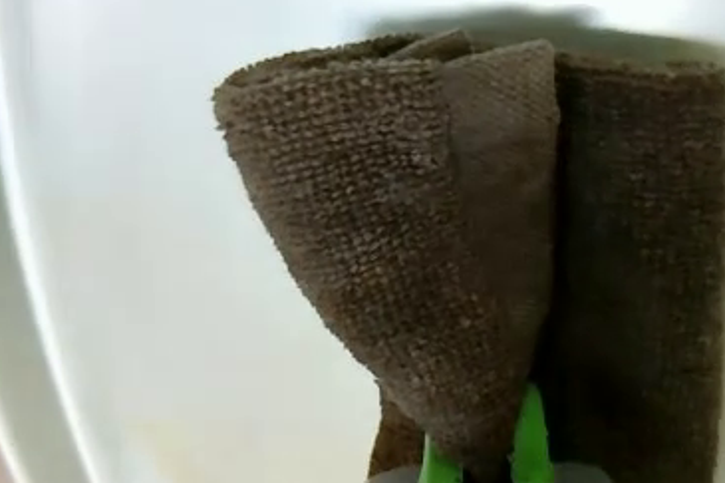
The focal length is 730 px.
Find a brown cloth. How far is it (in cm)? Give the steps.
Location: (487, 215)
Opposite edges: (460, 460), (474, 47)
Size in the image = √((474 - 460)² + (460 - 47)²) = 413 px
Physical size ≈ 6.4 cm
Distance from the camera = focal length · physical size / size in the image = 730 · 6.4 / 413 = 11.3 cm
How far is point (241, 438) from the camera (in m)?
0.20
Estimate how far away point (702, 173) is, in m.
0.11
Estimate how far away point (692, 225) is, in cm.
11.5
